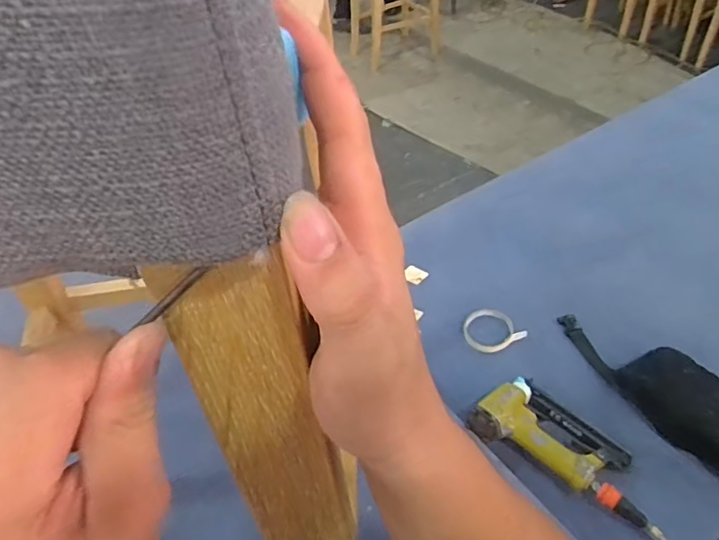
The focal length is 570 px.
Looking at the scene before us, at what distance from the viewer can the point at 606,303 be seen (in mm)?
1109

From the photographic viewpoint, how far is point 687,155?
1.421 metres

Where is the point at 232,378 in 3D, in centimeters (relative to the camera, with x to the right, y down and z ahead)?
(-4.7, 4.0, 21.9)

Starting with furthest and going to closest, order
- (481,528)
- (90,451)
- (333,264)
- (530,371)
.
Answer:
1. (530,371)
2. (481,528)
3. (90,451)
4. (333,264)

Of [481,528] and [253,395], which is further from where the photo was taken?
[481,528]

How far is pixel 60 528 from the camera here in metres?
0.182

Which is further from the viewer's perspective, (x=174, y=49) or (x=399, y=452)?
(x=399, y=452)

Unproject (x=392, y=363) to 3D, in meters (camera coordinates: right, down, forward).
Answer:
(0.011, 0.031, 0.190)

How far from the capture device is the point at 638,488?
76.6 cm

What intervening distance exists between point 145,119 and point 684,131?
1.559 m

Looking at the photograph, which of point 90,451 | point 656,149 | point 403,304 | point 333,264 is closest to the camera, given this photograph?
point 333,264

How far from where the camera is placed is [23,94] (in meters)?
0.120

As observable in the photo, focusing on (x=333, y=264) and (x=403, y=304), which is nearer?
(x=333, y=264)

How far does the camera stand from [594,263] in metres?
1.129

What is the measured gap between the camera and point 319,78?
7.91 inches

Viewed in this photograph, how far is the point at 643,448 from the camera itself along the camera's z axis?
0.788 metres

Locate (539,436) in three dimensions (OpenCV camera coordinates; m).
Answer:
(0.249, 0.230, 0.781)

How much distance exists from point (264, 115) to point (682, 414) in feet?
2.694

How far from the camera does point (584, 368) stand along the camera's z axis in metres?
0.901

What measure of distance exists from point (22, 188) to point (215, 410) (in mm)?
120

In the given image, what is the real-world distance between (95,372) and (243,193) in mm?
79

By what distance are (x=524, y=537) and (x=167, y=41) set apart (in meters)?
0.303

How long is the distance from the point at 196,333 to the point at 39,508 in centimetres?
6.5
